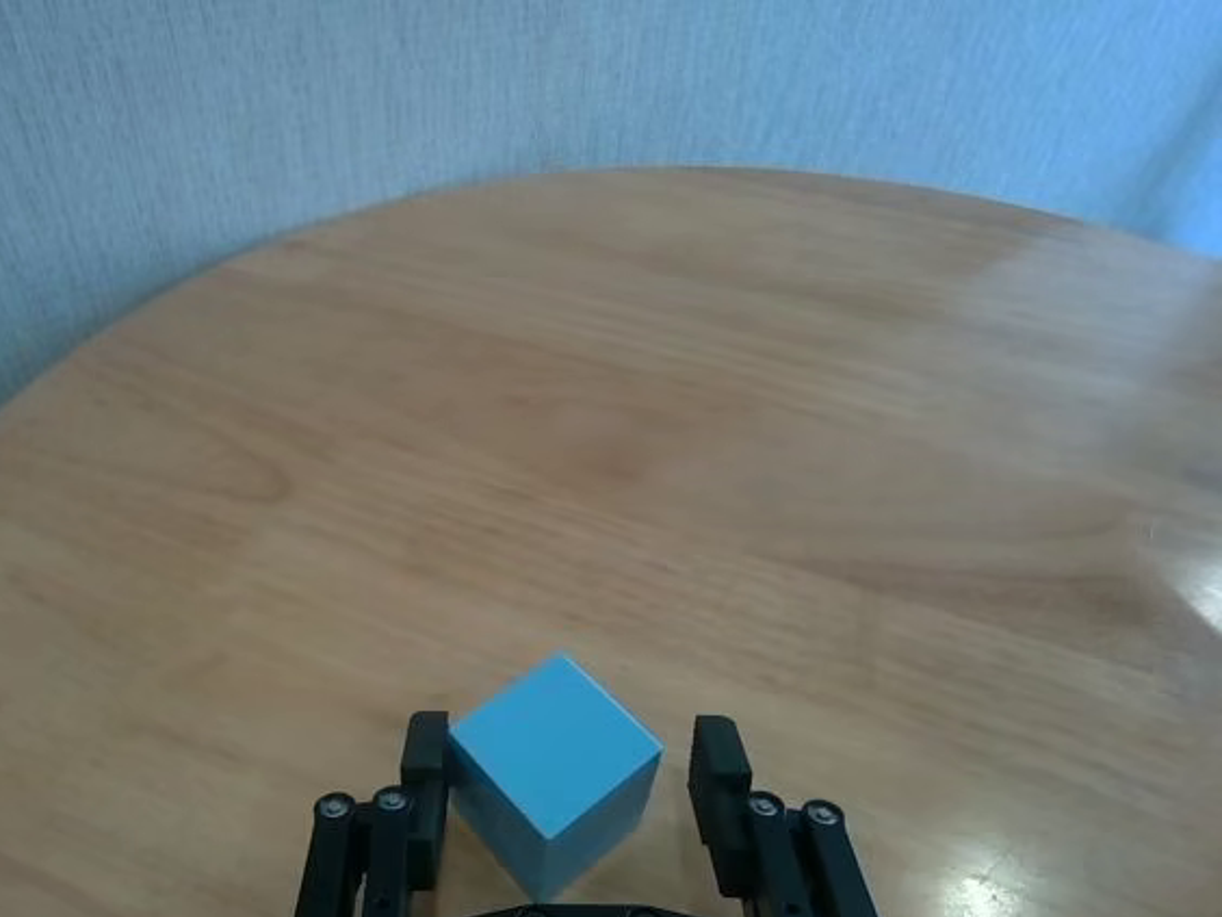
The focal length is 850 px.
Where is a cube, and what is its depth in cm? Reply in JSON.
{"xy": [555, 768], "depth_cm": 15.9}
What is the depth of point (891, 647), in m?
0.223
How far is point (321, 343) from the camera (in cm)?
31.5
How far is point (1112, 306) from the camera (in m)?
0.360
